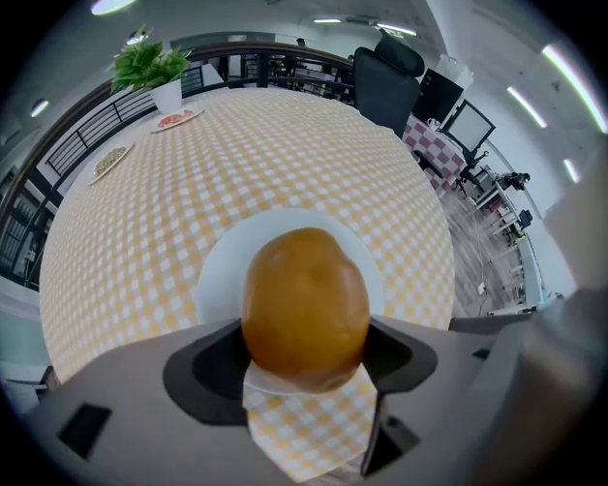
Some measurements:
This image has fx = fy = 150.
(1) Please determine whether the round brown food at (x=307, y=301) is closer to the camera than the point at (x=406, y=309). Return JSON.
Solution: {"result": true}
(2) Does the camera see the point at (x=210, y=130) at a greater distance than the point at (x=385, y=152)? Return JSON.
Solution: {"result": false}
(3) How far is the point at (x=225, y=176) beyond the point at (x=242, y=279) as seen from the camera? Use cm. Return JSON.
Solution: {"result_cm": 5.4}
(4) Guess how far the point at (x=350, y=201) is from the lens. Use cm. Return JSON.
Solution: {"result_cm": 17.9}
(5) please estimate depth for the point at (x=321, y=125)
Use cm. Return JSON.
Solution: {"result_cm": 27.5}
